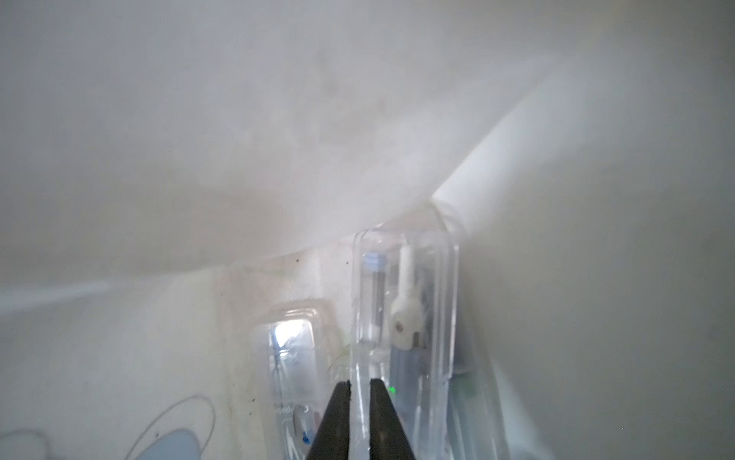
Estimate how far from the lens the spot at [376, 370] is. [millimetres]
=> About 97mm
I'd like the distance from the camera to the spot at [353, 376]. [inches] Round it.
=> About 4in
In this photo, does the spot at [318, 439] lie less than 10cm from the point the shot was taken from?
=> Yes
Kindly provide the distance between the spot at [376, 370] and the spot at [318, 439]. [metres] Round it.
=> About 0.04m
